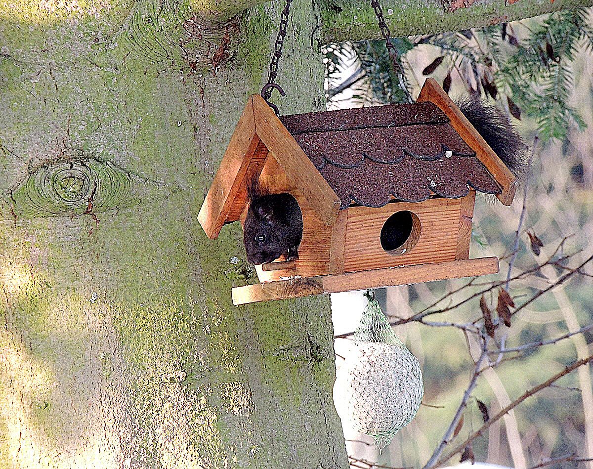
Looking at this photo, what's the depth of the green mesh net? In centimeters, please. Roughly is fine. Answer: 86 cm.
How far away does the birdhouse @ (361, 192) sit from the point where this was shot? In centimeters, please. Roughly is fine. Answer: 74 cm.
Give the depth of the birdhouse roof @ (357, 156) relative to the camera. In centimeters, please. Roughly is fine. Answer: 76 cm.
depth from camera for the shingled roof @ (390, 153)
In centimeters, please. Roughly is fine. Answer: 77 cm.
In this picture, how far from the camera is the birdhouse base platform? In centimeters, please. Roughly is fine. Answer: 75 cm.
